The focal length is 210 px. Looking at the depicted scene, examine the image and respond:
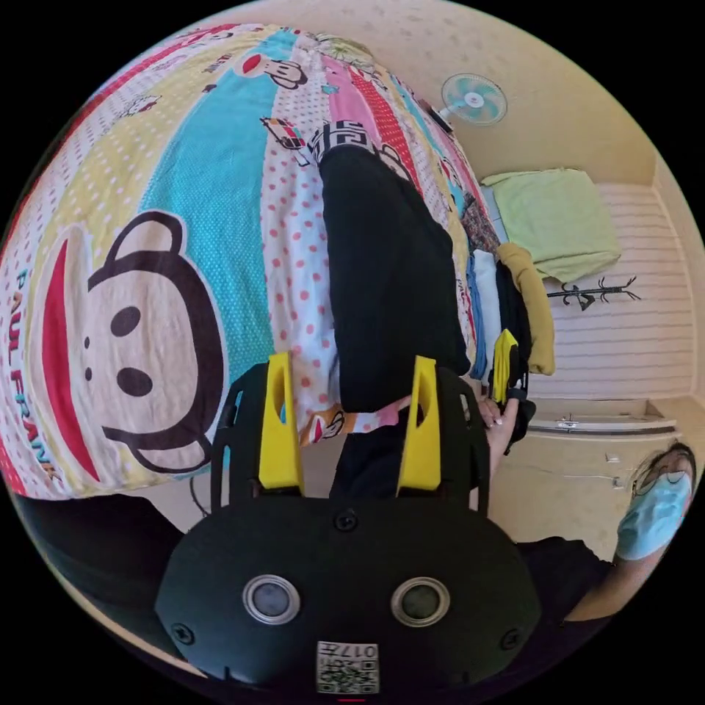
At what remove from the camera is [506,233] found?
141.1cm

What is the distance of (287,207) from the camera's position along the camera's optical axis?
171mm

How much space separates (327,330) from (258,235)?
107mm

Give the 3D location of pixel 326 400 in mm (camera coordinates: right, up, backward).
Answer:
(-28, -39, -195)

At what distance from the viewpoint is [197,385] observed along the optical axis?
0.124 metres

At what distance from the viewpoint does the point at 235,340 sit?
14.1 centimetres

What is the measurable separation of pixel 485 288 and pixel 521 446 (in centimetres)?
128.2

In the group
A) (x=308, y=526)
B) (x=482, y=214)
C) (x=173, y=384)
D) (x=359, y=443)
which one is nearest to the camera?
(x=308, y=526)

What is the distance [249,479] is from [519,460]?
1.509m

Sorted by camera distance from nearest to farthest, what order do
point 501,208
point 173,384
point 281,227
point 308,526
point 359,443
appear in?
point 308,526
point 173,384
point 281,227
point 359,443
point 501,208

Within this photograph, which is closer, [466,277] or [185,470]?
[185,470]

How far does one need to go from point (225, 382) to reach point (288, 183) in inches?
8.37

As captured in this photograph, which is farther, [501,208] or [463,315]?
[501,208]

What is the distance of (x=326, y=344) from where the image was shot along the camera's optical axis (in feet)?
0.615

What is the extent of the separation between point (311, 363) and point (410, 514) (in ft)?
0.490

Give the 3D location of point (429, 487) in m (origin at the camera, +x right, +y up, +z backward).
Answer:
(0.025, -0.043, -0.060)

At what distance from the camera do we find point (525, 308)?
408 millimetres

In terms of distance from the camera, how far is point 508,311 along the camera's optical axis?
0.437 meters

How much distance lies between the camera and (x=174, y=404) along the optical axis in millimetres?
113

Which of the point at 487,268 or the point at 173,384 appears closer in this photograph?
the point at 173,384

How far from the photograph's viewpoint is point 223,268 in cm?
13.4

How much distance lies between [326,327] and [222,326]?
89mm

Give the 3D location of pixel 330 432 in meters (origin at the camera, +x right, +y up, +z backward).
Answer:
(-0.027, -0.077, -0.211)
